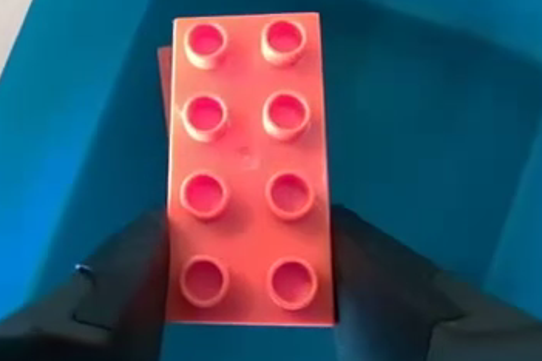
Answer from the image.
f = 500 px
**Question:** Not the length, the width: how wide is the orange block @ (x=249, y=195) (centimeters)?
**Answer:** ~3.1 cm

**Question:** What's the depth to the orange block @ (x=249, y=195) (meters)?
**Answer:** ~0.098 m

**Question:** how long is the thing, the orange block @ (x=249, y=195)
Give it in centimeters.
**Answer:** ~6.2 cm

